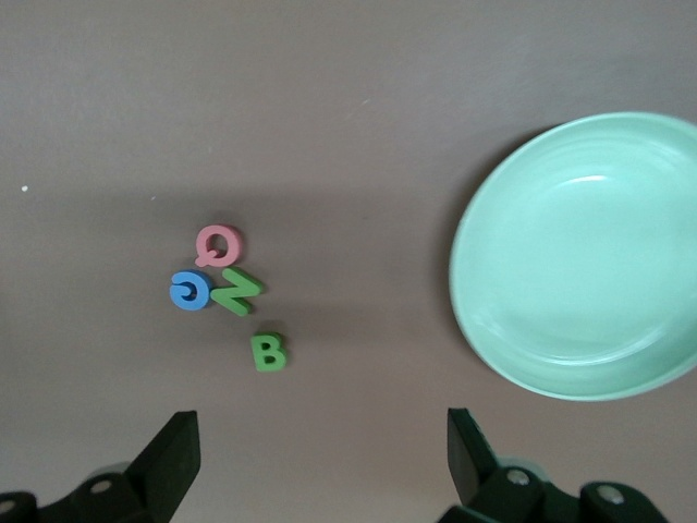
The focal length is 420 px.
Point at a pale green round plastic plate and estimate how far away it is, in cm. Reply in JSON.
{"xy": [574, 258], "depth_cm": 30.1}
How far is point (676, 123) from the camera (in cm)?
25.5
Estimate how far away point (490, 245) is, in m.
0.300
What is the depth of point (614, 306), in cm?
30.7
